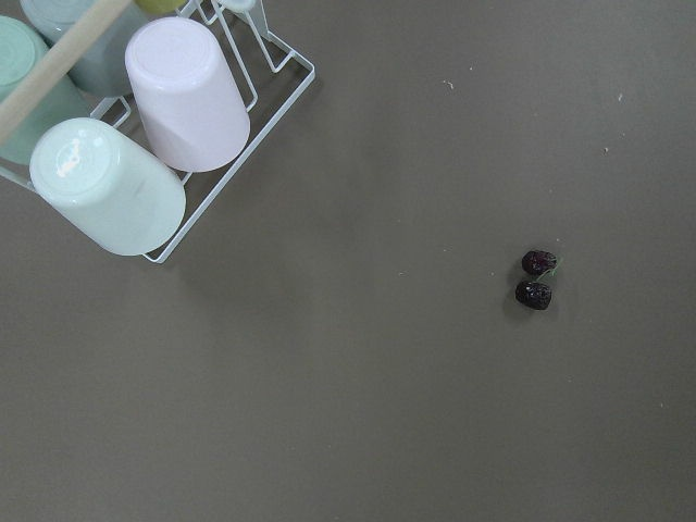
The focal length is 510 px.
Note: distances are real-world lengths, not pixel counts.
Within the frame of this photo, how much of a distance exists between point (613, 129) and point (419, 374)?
296 millimetres

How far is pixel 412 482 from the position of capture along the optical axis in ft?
1.417

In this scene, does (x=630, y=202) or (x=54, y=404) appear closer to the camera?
(x=54, y=404)

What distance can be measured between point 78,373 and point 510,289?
0.384 metres

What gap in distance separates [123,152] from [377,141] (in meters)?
0.238

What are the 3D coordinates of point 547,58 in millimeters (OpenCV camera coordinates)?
(191, -198, 485)

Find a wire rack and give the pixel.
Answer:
(274,97)

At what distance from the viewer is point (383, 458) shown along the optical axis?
433 millimetres

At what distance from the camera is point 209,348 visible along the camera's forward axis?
1.439ft

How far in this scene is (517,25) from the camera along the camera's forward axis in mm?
488

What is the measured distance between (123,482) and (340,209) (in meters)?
0.297

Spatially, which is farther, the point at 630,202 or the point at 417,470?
the point at 630,202

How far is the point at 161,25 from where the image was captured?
0.305 meters

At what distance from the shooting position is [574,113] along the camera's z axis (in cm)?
47.9

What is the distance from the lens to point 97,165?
29.0 cm

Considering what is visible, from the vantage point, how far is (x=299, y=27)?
0.478 meters

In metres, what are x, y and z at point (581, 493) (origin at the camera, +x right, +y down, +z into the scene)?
(0.201, 0.198, 0.436)
